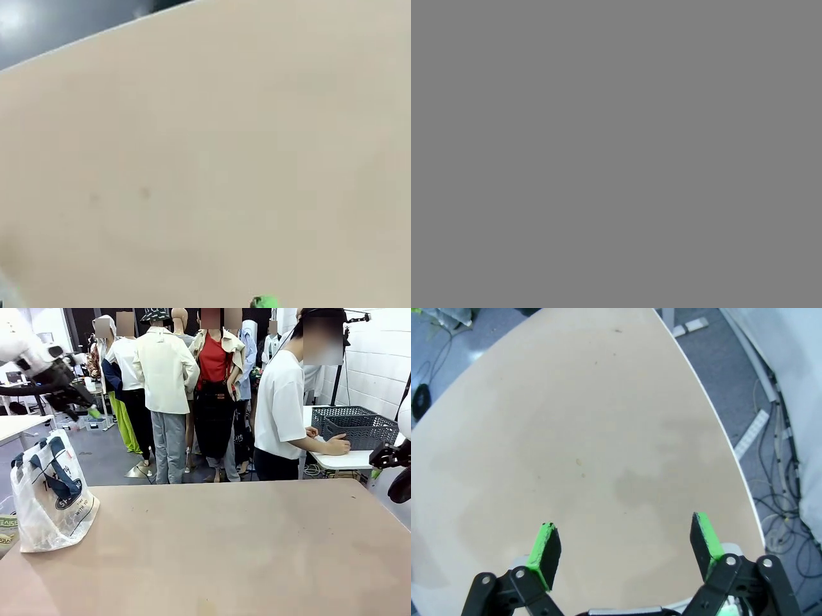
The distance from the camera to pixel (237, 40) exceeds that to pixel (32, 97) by 10.5 centimeters.
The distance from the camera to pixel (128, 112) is 51.0 centimeters.
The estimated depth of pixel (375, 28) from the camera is 66.8 centimeters.
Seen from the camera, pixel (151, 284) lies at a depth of 49.3 centimeters.
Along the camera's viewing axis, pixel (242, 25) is 58.3 centimeters out.
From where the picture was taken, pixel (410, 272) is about 64.6 centimeters away.
